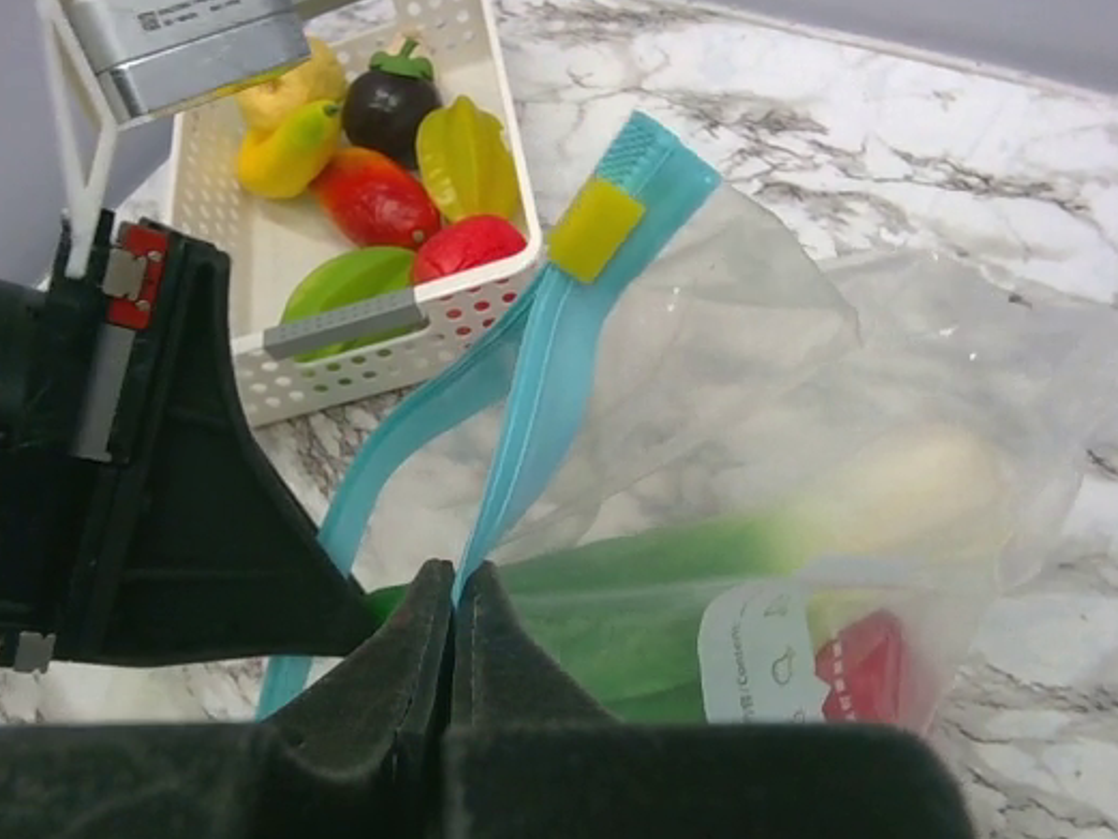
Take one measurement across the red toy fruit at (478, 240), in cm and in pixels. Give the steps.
Actual size ≈ 5.3 cm
Edge pixels: (415, 260), (514, 229)
Size in the image = √((514 - 415)² + (260 - 229)²) = 104 px
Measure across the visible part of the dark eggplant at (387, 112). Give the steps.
Actual size ≈ 6.3 cm
Edge pixels: (372, 147), (412, 57)
Size in the image = √((412 - 372)² + (147 - 57)²) = 98 px
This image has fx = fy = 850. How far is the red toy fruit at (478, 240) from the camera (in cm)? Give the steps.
Depth = focal length · actual size / size in the image = 850 · 5.3 / 104 = 43.3 cm
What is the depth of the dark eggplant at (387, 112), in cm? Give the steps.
Depth = focal length · actual size / size in the image = 850 · 6.3 / 98 = 54.6 cm
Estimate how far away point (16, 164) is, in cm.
62.1
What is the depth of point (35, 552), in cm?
18.3
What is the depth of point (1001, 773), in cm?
32.0
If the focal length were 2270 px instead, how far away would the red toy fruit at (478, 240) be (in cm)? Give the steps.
Depth = focal length · actual size / size in the image = 2270 · 5.3 / 104 = 115.7 cm
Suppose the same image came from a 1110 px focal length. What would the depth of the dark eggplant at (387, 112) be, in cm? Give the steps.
Depth = focal length · actual size / size in the image = 1110 · 6.3 / 98 = 71.4 cm
